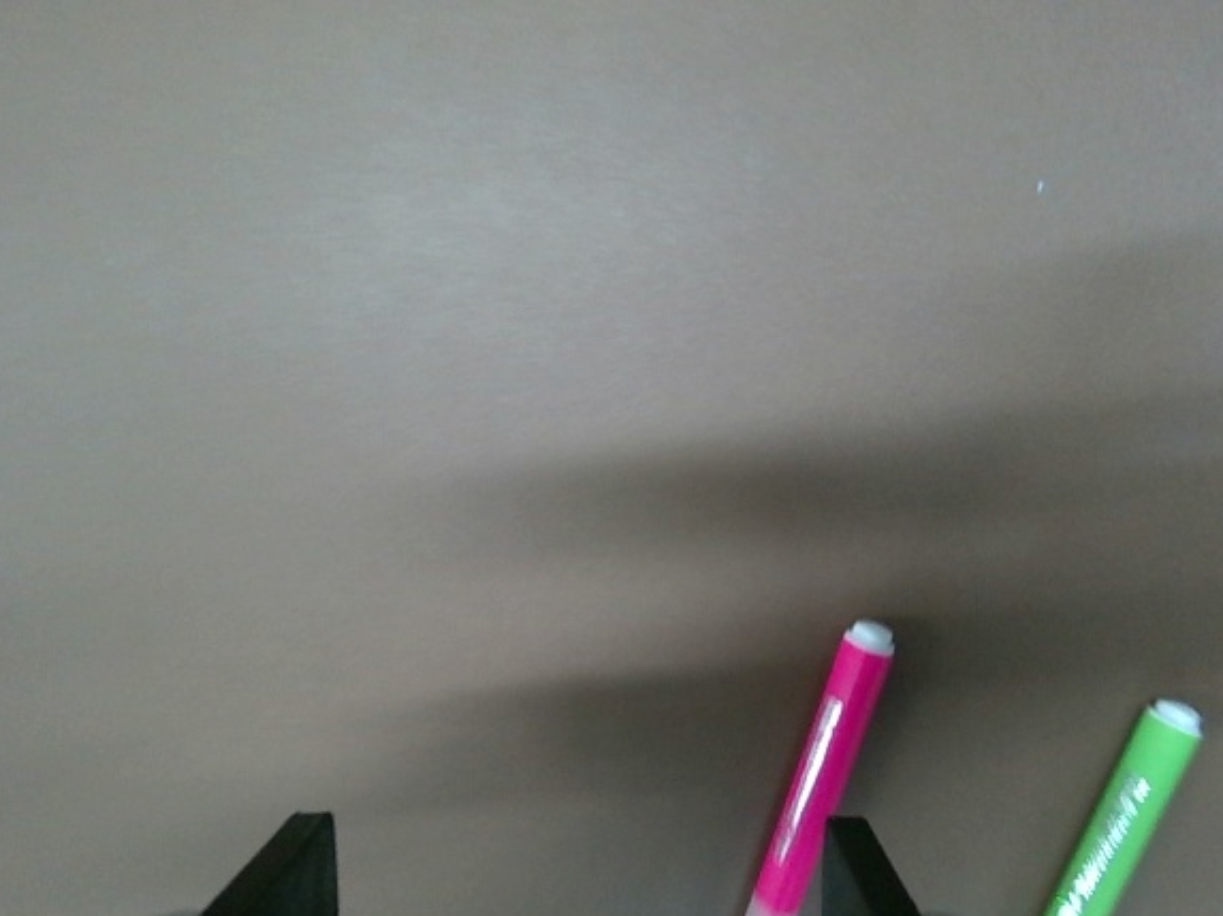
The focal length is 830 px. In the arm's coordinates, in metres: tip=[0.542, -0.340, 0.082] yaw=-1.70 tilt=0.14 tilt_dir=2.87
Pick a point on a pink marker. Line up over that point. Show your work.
Pink marker: pixel (867, 645)
Spot straight below the gripper: (605, 660)
Gap right in the picture ≈ 0.076 m
Gap up in the picture ≈ 0.009 m
Picture right, in the arm's axes = (cos(yaw), sin(yaw)) = (cos(-1.70), sin(-1.70)) = (-0.129, -0.992)
Picture up, in the arm's axes = (-sin(yaw), cos(yaw)) = (0.992, -0.129)
Move = gap right × picture right + gap up × picture up = 0.076 × (-0.129, -0.992) + 0.009 × (0.992, -0.129) = (-0.001, -0.077) m
Goal = tip + move = (0.542, -0.340) + (-0.001, -0.077) = (0.541, -0.417) m
Distance to move = √((-0.001)² + (-0.077)²) = 0.077 m
Lined up to begin with (within 0.02 m)? 0.077 ≥ 0.02, so no
